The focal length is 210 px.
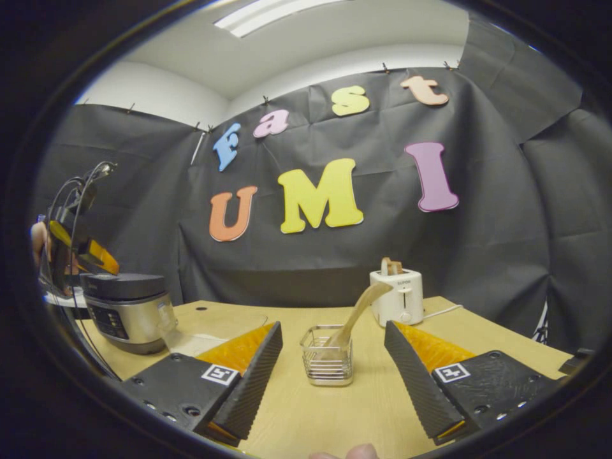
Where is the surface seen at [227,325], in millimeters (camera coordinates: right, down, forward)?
(-282, 365, 621)

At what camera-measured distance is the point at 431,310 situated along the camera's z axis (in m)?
0.549

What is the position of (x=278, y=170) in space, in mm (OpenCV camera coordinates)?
(-139, -328, 989)

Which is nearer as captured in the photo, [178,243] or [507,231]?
[507,231]

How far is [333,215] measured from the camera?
0.822m

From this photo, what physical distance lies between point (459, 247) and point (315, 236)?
0.565 metres

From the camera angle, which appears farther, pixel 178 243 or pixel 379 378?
pixel 178 243

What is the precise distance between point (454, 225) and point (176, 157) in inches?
67.18

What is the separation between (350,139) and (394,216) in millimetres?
438

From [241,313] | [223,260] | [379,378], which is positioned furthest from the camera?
[223,260]

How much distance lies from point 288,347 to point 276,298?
0.443 metres

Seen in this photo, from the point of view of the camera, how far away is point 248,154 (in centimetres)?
112.1

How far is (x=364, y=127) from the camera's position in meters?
0.821

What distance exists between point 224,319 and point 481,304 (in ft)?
3.232

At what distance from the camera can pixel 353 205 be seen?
790 mm

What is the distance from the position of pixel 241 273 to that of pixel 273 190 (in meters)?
0.476

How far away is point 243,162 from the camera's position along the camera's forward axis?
1.124m

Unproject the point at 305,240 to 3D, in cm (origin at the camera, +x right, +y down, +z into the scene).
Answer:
(-0.4, 4.7, 86.0)

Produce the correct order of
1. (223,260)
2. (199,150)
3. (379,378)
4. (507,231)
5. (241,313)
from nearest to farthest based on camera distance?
(379,378) → (507,231) → (241,313) → (223,260) → (199,150)

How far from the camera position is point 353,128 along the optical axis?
2.764 feet

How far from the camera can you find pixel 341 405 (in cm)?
19.8

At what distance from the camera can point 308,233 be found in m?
0.860
